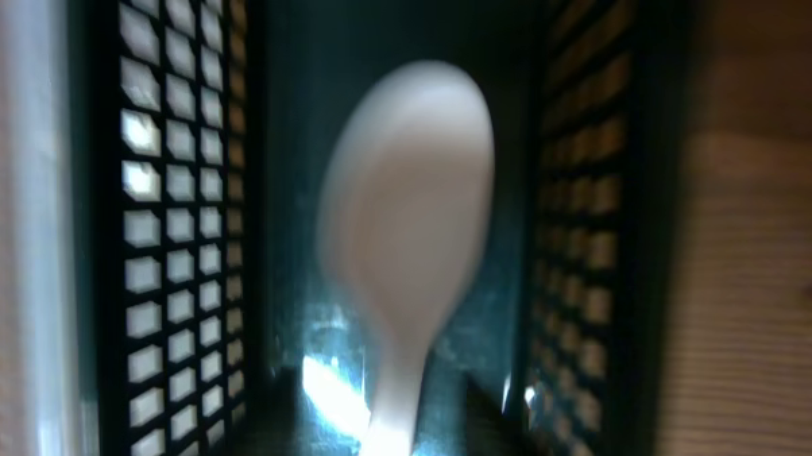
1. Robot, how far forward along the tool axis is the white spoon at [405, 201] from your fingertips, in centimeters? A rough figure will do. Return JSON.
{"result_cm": 8}
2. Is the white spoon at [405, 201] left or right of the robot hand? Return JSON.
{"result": "right"}
